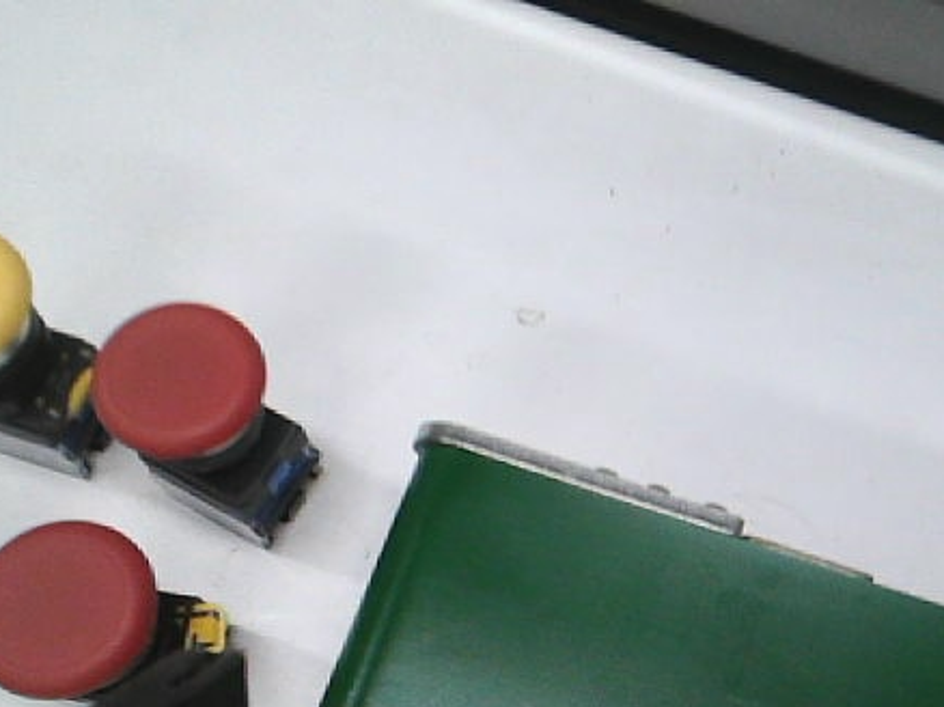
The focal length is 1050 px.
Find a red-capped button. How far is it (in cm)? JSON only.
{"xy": [61, 602], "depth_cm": 22.1}
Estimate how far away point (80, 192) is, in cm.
33.6
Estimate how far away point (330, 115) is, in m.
0.357
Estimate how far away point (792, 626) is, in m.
0.242
